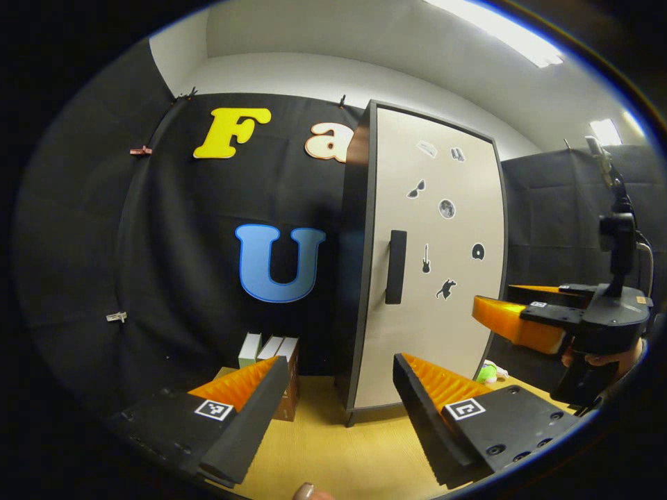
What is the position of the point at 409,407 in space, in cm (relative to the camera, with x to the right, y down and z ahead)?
(4.2, 10.1, 9.0)

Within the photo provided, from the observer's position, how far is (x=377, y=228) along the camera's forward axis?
40.6 centimetres

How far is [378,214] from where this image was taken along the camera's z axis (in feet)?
1.333

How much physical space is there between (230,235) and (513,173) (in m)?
1.632

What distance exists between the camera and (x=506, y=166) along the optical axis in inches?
41.03

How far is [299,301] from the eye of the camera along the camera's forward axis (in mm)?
818

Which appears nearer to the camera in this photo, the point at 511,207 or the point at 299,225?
the point at 299,225

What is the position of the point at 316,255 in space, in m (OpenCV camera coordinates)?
(-0.065, 0.025, 0.840)

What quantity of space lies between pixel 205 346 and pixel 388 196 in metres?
0.867

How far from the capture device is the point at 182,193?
26.03 inches

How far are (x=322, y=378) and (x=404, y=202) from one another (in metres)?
0.809

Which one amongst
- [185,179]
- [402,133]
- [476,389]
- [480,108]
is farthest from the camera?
[480,108]

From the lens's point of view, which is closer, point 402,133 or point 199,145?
point 402,133

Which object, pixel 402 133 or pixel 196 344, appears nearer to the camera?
pixel 402 133

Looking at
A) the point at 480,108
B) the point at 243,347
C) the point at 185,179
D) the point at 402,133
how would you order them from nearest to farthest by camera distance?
the point at 402,133 < the point at 243,347 < the point at 185,179 < the point at 480,108

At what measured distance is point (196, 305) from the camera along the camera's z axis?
2.254 ft

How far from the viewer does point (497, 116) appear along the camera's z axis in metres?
1.040

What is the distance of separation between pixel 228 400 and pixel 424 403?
0.322 feet

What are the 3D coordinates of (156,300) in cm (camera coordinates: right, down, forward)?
(-66.8, 21.0, 62.1)

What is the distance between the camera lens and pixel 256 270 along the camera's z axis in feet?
2.518

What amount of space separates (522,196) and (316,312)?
1.404 meters

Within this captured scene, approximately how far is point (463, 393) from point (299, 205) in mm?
819

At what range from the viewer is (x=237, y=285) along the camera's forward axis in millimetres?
743
